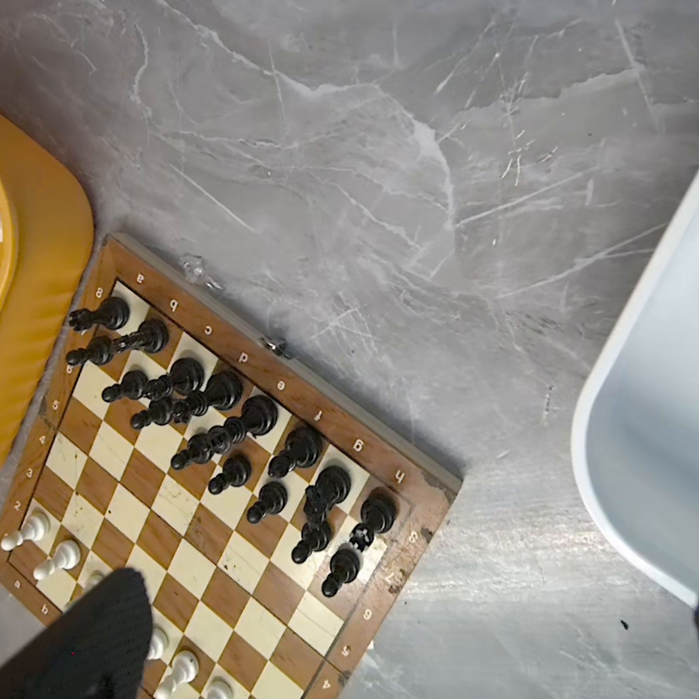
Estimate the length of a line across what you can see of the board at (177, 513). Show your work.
Physical size ≈ 23.7 cm
Edge pixels: (40, 412), (365, 651)
Size in the image = √((365 − 40)² + (651 − 412)²) = 403 px
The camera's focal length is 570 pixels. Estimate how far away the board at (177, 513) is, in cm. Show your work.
Distance from the camera = focal length × physical size / size in the image = 570 × 23.7 / 403 = 33.5 cm
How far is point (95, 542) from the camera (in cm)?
34.9
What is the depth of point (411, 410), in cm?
29.7
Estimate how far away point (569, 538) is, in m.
0.28
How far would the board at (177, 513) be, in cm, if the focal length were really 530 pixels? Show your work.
Distance from the camera = focal length × physical size / size in the image = 530 × 23.7 / 403 = 31.2 cm
